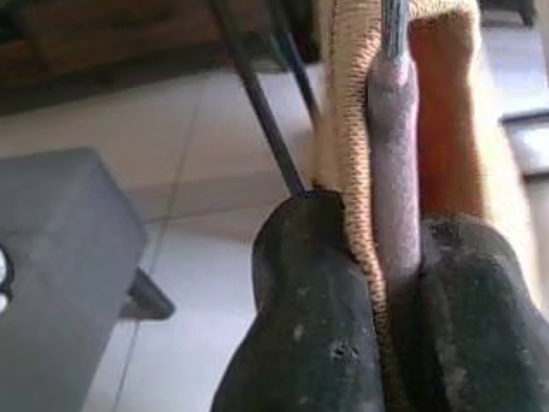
Going by depth from the camera, is point <318, 343> the nearer one relative to point <23, 187>? (Y/N)

Y

Could you work out the distance between point <461, 261> and point <503, 262>? A rough figure will do.

about 4 mm

the depth at point <444, 233>? A rough figure will do.

about 76 mm

Distance of point <458, 335> from the lens? A rough figure will do.

about 64 mm

What distance separates point <339, 228> from the camera? A rough figure will do.

about 77 mm

How far does point <461, 261> lie from the point of view of this shot? A rough figure will do.

about 71 mm

